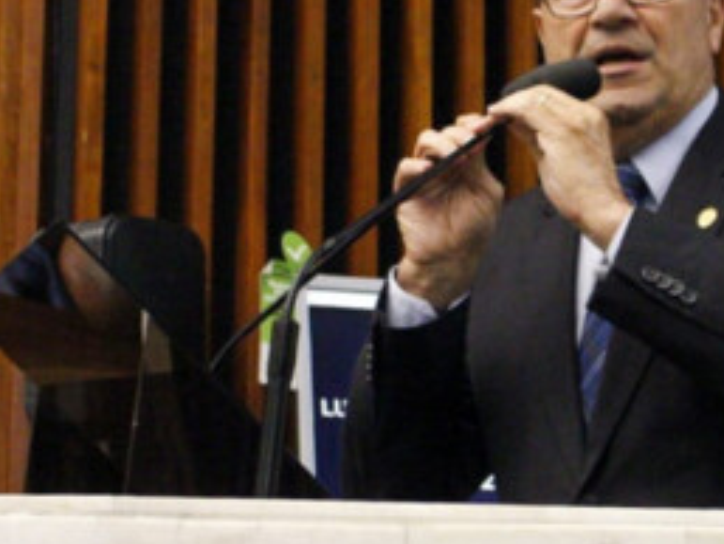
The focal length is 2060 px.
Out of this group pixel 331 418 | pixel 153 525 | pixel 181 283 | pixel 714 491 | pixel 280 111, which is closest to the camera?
pixel 153 525

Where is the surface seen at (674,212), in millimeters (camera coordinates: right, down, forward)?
(284, -54, 1861)

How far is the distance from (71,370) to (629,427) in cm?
55

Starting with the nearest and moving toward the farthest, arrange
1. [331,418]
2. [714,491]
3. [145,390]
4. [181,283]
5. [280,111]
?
[145,390] < [714,491] < [181,283] < [331,418] < [280,111]

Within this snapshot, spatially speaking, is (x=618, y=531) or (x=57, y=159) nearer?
(x=618, y=531)

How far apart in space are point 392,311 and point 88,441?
437 millimetres

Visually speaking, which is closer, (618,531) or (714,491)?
(618,531)

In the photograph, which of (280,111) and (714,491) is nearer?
(714,491)

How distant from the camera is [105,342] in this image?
1.29m

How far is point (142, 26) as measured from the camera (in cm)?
323

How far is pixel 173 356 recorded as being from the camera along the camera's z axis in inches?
47.3

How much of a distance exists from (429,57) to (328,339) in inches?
31.5

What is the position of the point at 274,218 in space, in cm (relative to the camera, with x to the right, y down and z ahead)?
(-14, -9, 335)

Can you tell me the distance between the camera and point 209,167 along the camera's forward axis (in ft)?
10.6

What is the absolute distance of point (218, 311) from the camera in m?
3.26

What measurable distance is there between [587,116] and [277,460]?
592 millimetres

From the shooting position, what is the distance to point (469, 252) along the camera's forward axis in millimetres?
1724

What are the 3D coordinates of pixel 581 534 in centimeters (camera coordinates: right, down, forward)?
(7, 8, 65)

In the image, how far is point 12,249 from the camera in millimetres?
3124

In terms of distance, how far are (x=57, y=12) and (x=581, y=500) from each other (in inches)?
67.2

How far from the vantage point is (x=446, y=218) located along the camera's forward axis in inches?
67.2

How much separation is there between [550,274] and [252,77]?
1.45 m

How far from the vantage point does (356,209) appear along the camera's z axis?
3.37 meters
